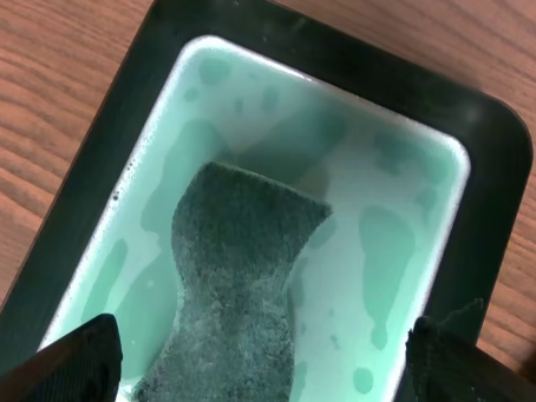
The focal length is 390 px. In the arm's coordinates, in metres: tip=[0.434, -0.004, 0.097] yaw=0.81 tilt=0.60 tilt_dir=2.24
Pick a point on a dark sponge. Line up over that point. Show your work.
Dark sponge: pixel (233, 282)
Going straight down, the gripper lands at: (246, 302)
Offset right in the image ≈ -0.006 m
Offset up in the image ≈ 0.008 m
Image right, in the arm's axes = (cos(yaw), sin(yaw)) = (cos(0.81), sin(0.81)) = (0.689, 0.724)
Image up, in the arm's axes = (-sin(yaw), cos(yaw)) = (-0.724, 0.689)
Move = offset right × image right + offset up × image up = -0.006 × (0.689, 0.724) + 0.008 × (-0.724, 0.689) = (-0.010, 0.001) m
New position = tip + move = (0.434, -0.004) + (-0.010, 0.001) = (0.424, -0.003) m
Length of the move = √((-0.010)² + 0.001²) = 0.010 m
Lined up to begin with (within 0.02 m)? 0.010 < 0.02, so yes
